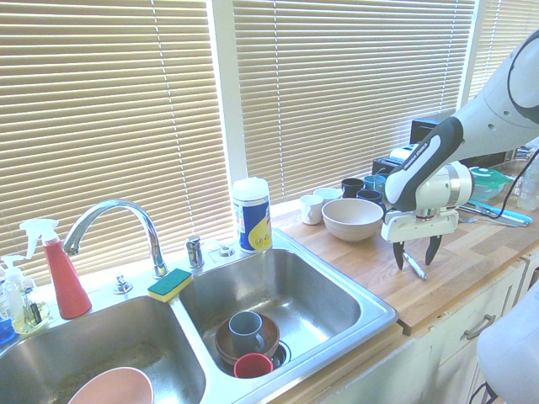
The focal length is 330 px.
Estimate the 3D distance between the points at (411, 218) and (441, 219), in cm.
8.9
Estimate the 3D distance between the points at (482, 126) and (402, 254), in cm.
44.9
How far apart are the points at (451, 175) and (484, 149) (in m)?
0.16
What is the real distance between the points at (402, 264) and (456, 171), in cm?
31.1
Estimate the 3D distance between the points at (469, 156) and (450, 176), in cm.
13.5
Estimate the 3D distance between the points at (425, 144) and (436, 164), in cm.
4.2
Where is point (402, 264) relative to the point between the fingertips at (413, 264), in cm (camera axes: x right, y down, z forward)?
-4.1, -0.4, -2.2
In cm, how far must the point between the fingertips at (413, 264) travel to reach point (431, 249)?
6.3
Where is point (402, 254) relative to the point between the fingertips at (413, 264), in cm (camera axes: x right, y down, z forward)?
-4.7, -3.3, -3.6
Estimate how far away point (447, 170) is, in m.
0.69
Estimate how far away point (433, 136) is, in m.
0.58
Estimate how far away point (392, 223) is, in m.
0.82
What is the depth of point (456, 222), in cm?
85.4
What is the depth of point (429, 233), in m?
0.86
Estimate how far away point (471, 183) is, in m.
0.68
